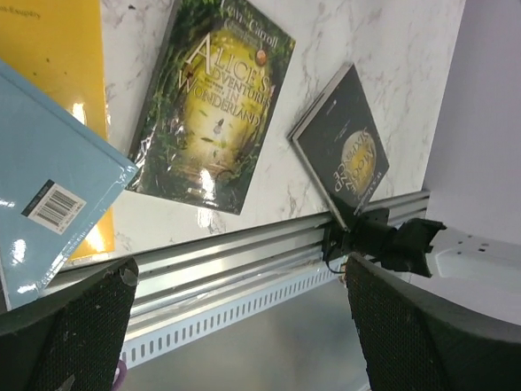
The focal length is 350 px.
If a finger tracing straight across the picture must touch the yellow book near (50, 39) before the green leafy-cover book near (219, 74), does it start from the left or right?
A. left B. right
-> A
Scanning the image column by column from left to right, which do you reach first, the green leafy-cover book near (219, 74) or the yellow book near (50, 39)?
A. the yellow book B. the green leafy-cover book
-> A
